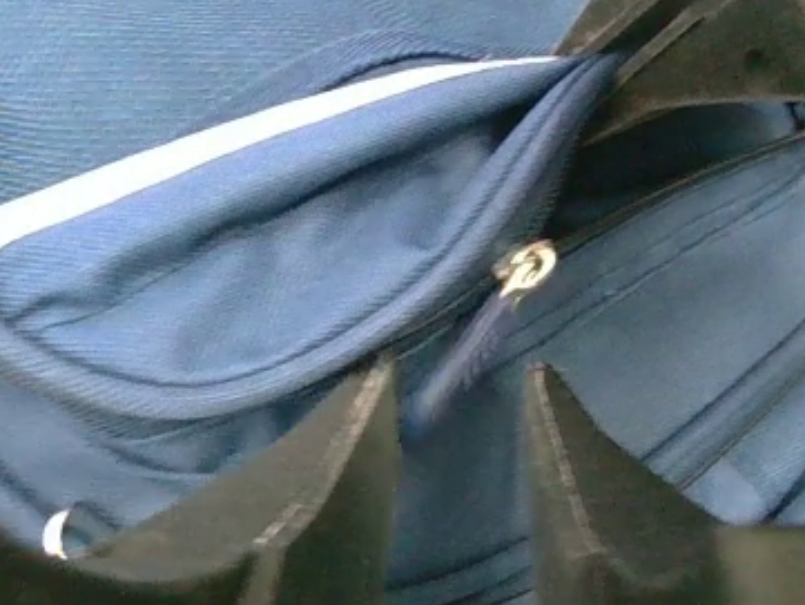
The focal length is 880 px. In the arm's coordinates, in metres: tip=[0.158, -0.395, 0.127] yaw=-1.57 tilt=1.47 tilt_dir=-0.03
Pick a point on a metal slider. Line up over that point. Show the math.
Metal slider: at (525, 266)
Spot straight below the gripper: (446, 401)
Gap right in the image ≈ 0.009 m
Gap up in the image ≈ 0.021 m
Image right, in the arm's axes = (cos(yaw), sin(yaw)) = (cos(-1.57), sin(-1.57)) = (0.001, -1.000)
Image up, in the arm's axes = (-sin(yaw), cos(yaw)) = (1.000, 0.001)
Move = gap right × image right + gap up × image up = 0.009 × (0.001, -1.000) + 0.021 × (1.000, 0.001) = (0.021, -0.009) m
Target = tip + move = (0.158, -0.395) + (0.021, -0.009) = (0.179, -0.404) m
Length of the move = √(0.021² + (-0.009)²) = 0.023 m
Lined up to begin with (within 0.02 m)? 0.023 ≥ 0.02, so no
